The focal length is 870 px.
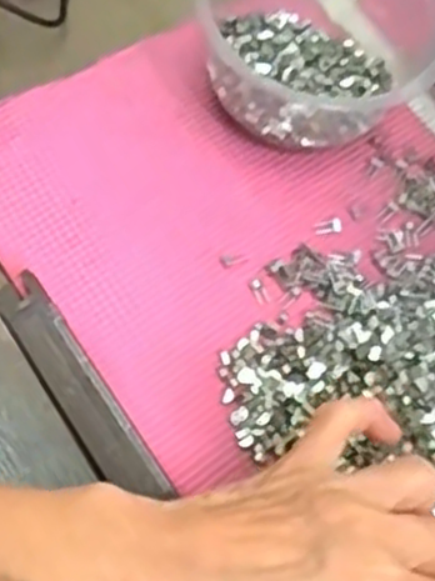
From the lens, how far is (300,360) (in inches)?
14.73

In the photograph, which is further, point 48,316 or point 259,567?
point 48,316

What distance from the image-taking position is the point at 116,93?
426mm

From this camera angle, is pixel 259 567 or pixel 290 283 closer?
pixel 259 567

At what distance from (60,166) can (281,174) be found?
105 mm

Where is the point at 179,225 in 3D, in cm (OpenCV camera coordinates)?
(-1.8, -2.9, 40.1)

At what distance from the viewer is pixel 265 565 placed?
272 millimetres

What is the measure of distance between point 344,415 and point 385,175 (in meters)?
0.153

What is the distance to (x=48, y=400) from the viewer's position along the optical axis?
1.204 feet

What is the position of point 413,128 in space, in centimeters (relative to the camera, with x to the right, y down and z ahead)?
(9.6, -8.0, 44.7)

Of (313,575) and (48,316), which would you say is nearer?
(313,575)

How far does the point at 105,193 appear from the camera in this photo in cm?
40.3

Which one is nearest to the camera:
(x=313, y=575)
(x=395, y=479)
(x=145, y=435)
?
(x=313, y=575)

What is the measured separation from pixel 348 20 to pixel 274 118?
99 millimetres

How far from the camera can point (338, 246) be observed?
1.340ft

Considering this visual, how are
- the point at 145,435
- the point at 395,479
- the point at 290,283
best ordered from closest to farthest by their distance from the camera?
the point at 395,479, the point at 145,435, the point at 290,283

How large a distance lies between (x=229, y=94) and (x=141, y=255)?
0.282 ft

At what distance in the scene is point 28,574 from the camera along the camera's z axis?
265mm

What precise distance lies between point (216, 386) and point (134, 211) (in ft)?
0.303

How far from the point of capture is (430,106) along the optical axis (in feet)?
1.492

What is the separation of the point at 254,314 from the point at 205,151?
0.087m

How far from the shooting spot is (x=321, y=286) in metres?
0.395

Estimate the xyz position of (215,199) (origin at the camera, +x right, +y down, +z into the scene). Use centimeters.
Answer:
(-0.2, -4.2, 41.1)
